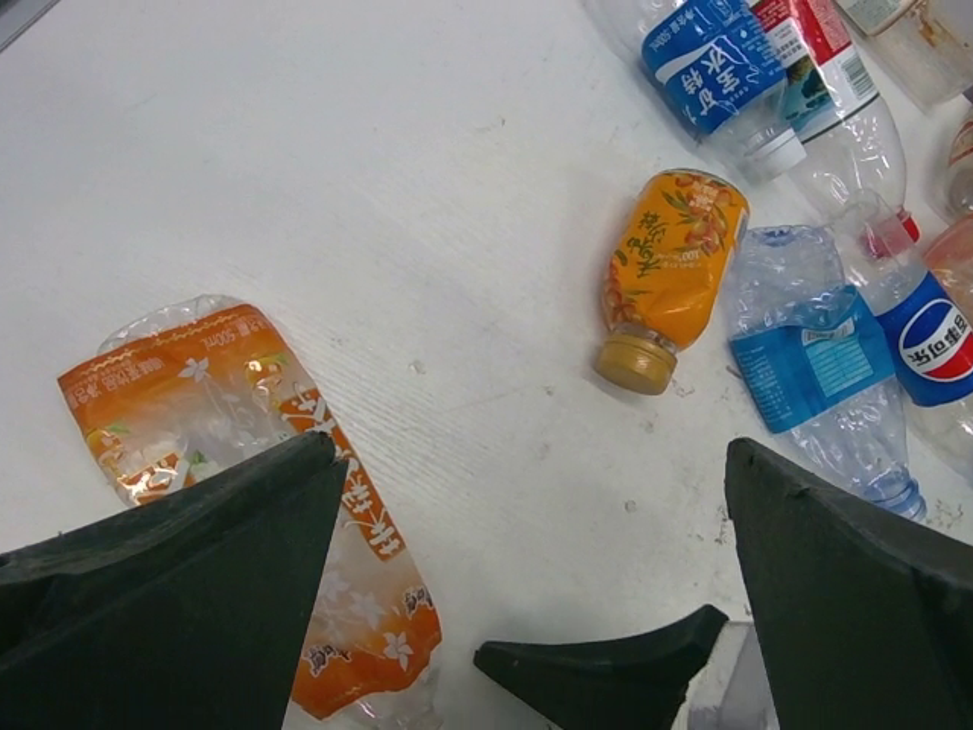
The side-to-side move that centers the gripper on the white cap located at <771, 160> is 13.8 cm right.
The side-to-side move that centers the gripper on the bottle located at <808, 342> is 15.9 cm right.
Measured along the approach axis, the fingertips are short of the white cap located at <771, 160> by 27.8 cm.
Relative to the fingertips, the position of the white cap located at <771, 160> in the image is higher.
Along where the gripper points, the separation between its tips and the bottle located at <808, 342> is 18.6 cm.
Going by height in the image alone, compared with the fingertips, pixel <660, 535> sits lower.
